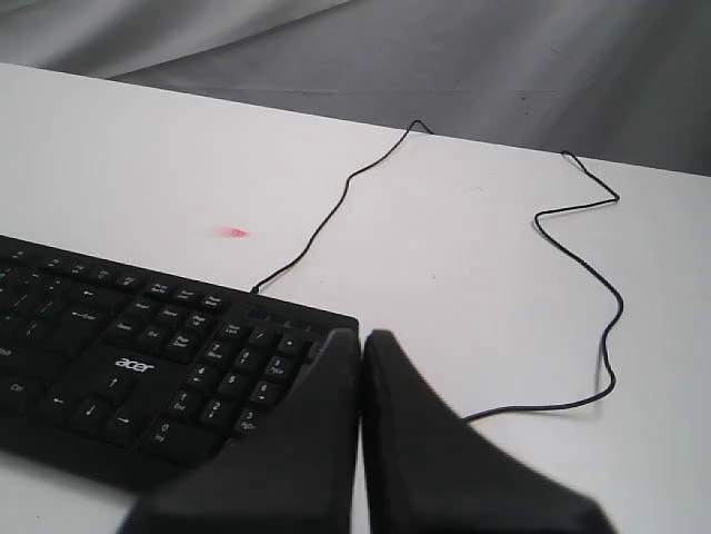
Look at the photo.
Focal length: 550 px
In camera coordinates, the keyboard at (144, 357) has a depth of 32.0cm.
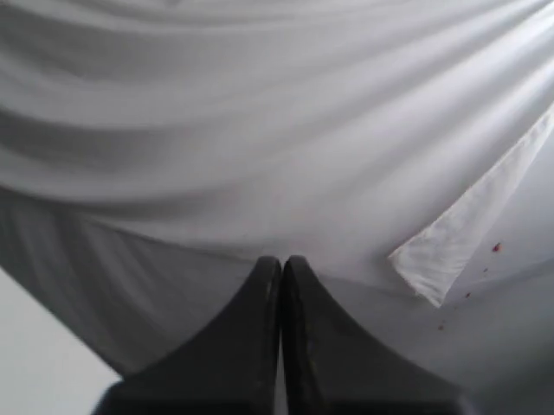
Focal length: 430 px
In camera coordinates, point (128, 280) has a depth of 129.7cm.
